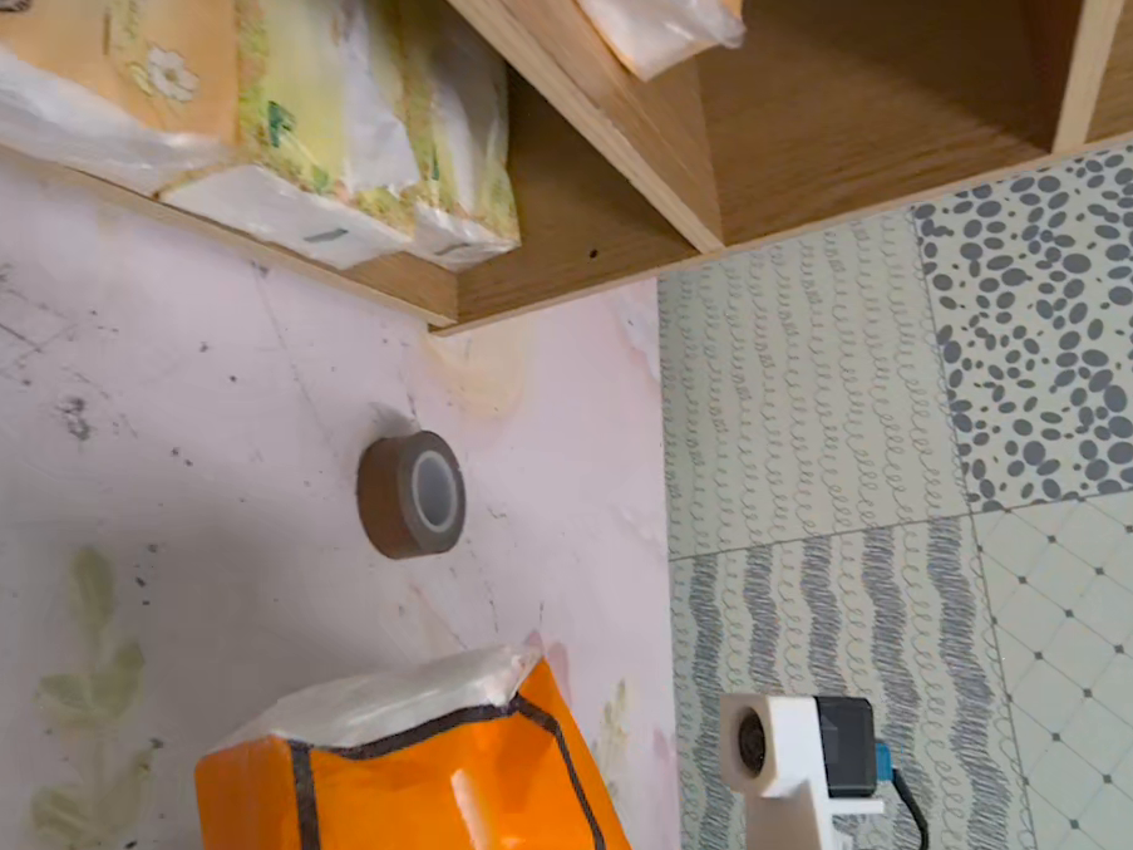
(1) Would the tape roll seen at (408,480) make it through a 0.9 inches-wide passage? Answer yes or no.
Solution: no
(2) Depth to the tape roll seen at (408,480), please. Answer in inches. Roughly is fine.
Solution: 16 inches
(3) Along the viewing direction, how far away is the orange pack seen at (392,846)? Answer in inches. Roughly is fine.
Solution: 8 inches
